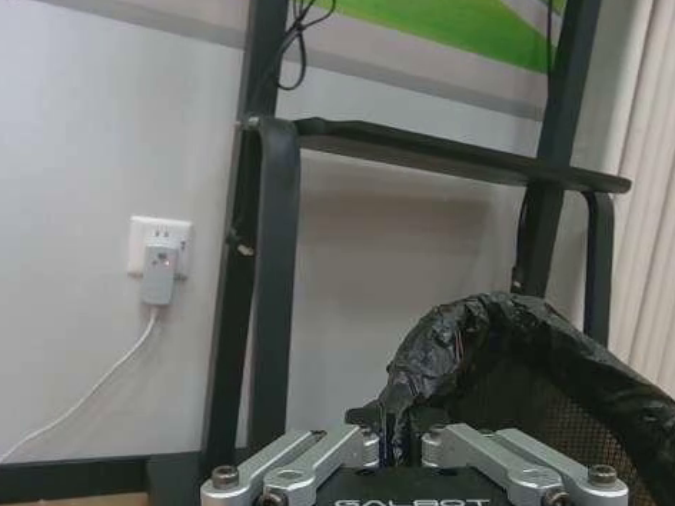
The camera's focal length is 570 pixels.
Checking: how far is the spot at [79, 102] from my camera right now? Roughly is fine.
78 centimetres
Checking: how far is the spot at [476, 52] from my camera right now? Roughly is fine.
99 centimetres
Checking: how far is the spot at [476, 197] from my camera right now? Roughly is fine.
103 centimetres
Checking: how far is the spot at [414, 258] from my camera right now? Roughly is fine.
100 centimetres
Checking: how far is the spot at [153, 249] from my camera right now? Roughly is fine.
82 centimetres
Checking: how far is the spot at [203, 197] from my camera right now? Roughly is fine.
85 centimetres
